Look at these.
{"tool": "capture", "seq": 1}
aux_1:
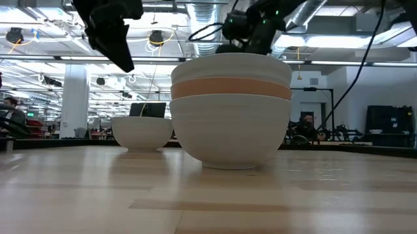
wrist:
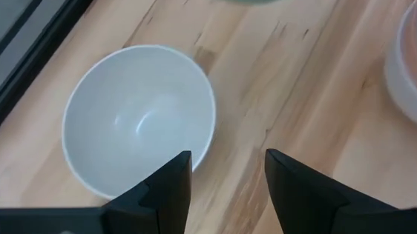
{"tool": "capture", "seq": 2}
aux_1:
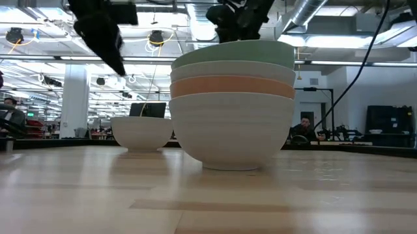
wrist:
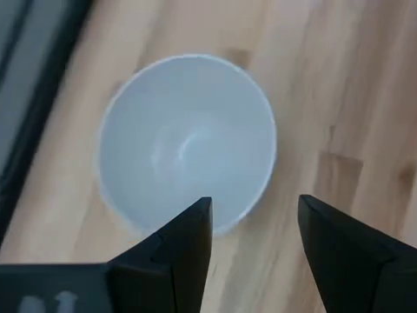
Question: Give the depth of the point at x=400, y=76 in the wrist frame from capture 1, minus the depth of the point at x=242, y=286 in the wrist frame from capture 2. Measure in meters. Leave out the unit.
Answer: -0.055

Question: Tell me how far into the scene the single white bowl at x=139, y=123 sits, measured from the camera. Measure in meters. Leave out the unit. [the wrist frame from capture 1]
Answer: 0.286

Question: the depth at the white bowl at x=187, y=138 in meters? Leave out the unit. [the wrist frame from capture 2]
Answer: 0.286

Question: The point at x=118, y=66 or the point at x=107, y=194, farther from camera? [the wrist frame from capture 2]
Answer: point at x=118, y=66

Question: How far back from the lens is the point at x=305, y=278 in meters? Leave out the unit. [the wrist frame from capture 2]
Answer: 0.242

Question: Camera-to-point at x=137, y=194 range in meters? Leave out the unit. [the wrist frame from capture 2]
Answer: 0.254

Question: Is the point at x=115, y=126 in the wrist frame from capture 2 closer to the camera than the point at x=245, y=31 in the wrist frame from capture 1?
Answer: Yes.

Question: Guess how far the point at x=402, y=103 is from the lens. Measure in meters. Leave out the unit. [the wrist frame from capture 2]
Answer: 0.242

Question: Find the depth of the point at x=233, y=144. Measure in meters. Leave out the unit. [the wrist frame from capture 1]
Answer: 0.275

